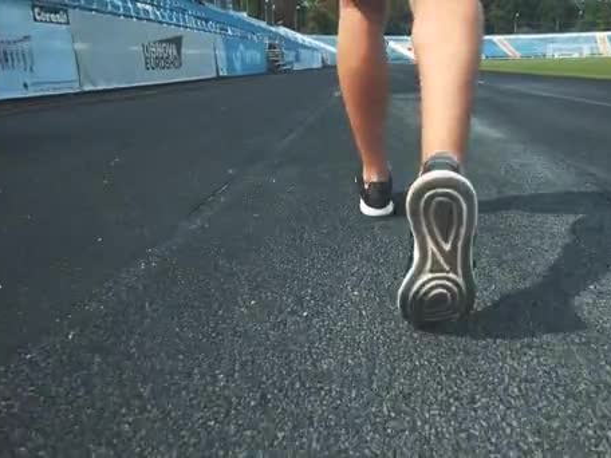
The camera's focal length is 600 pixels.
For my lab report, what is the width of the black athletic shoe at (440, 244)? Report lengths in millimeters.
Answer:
My estimate is 92 millimeters.
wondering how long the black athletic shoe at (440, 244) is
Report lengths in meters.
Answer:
Looks like 0.260 meters.
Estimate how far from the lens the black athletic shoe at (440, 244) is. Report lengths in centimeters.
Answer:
Somewhere near 93.6 centimeters.
